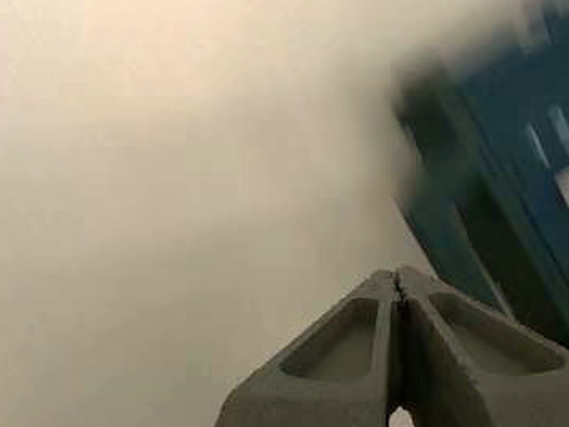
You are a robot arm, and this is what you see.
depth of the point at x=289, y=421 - 0.078 meters
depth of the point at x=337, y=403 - 0.082 meters
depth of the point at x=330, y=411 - 0.080 meters
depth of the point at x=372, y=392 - 0.085 meters
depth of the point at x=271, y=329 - 0.347 meters
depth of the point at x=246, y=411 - 0.081 meters
